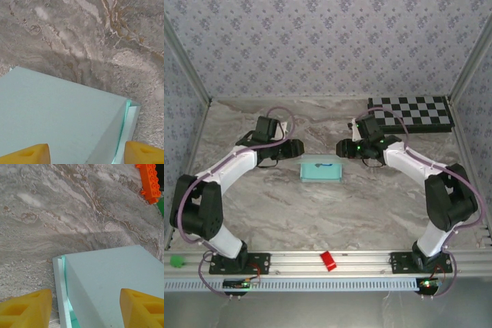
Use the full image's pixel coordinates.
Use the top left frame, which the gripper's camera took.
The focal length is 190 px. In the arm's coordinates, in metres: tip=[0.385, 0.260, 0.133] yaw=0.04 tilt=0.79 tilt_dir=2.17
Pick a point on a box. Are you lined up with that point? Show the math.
Box: at (36, 119)
Where the gripper would land if lowered vertically: (140, 134)
Error right in the image ~ -0.067 m
Error up in the image ~ 0.018 m
Image right, in the arm's axes = (cos(yaw), sin(yaw)) = (cos(0.04), sin(0.04)) = (0.999, 0.040)
Image up, in the arm's axes = (-sin(yaw), cos(yaw)) = (-0.040, 0.999)
Move = error right * image right + error up * image up = -0.067 * (0.999, 0.040) + 0.018 * (-0.040, 0.999) = (-0.068, 0.015) m
Goal = tip + move = (0.385, 0.260) + (-0.068, 0.015) = (0.317, 0.275) m
Distance to move = sqrt((-0.068)**2 + 0.015**2) = 0.070 m
Lined up (within 0.02 m)? 0.070 >= 0.02, so no
